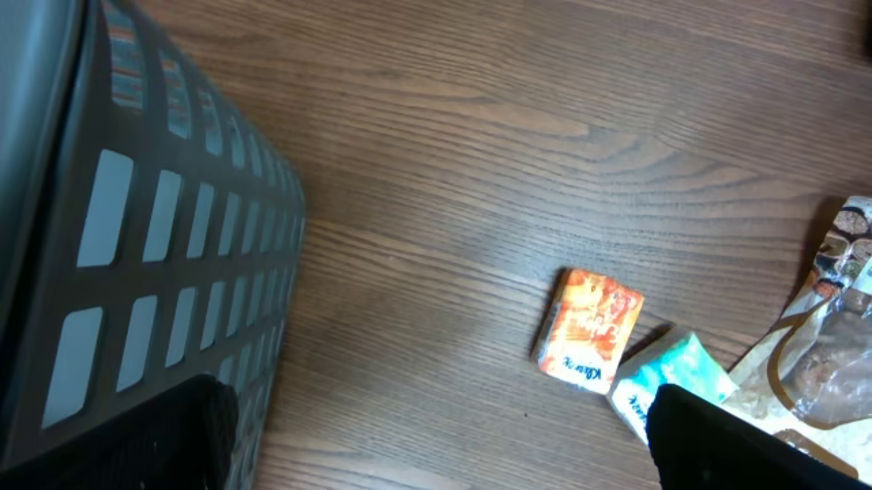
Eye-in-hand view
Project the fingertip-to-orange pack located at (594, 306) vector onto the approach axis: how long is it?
18.5 cm.
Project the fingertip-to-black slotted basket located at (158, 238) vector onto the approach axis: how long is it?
4.0 cm.
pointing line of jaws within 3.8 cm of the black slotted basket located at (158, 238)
No.
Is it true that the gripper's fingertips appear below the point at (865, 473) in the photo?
No.
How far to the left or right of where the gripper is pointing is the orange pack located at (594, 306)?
Right 10.8 cm.
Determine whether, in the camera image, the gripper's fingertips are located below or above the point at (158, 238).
Below.
